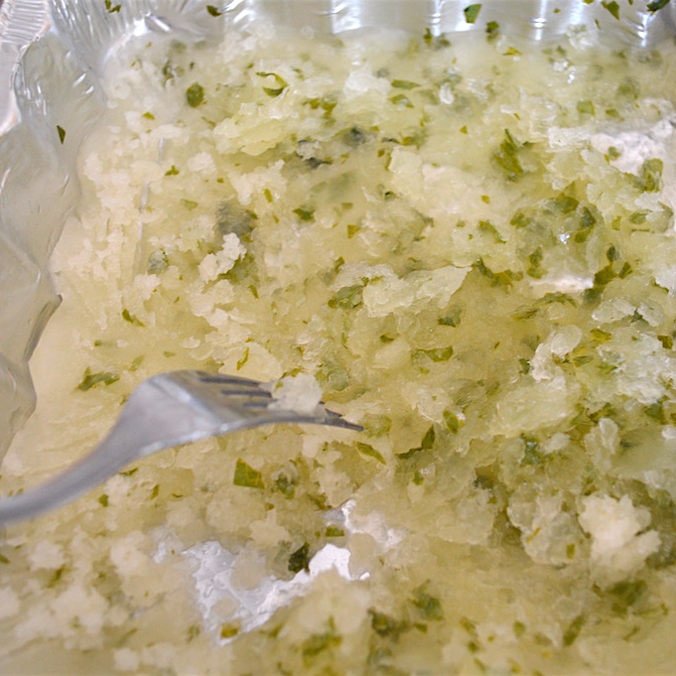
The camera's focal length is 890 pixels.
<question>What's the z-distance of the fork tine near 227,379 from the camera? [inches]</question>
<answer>8.4 inches</answer>
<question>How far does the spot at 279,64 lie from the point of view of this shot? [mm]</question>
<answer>286 millimetres</answer>
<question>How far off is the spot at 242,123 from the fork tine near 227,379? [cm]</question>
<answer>9.1 centimetres</answer>
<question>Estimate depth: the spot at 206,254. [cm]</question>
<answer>25.7 centimetres</answer>
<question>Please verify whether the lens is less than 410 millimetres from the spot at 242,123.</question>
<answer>yes</answer>
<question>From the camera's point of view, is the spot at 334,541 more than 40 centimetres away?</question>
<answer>no</answer>
